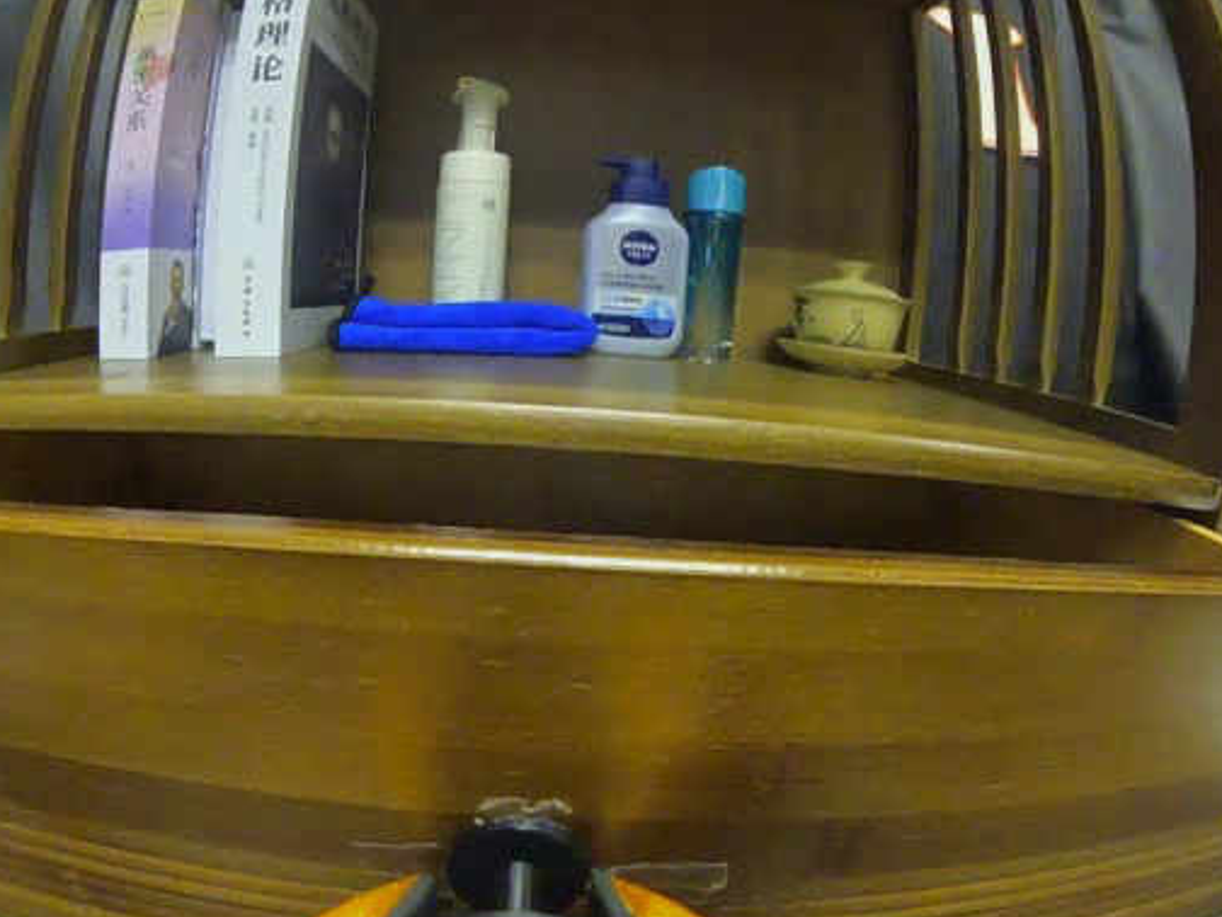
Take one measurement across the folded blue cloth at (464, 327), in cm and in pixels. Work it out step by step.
True size ≈ 13.9 cm
Edges: (338, 324), (600, 331)
Apparent size = sqrt((600 - 338)^2 + (331 - 324)^2) = 262 px
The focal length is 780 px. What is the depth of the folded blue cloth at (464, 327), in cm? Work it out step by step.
Depth = focal length * true size / apparent size = 780 * 13.9 / 262 = 41.4 cm
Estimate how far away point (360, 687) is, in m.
0.134
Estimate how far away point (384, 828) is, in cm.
14.5
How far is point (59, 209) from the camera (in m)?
0.336
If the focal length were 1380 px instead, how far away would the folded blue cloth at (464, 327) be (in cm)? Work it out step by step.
Depth = focal length * true size / apparent size = 1380 * 13.9 / 262 = 73.2 cm
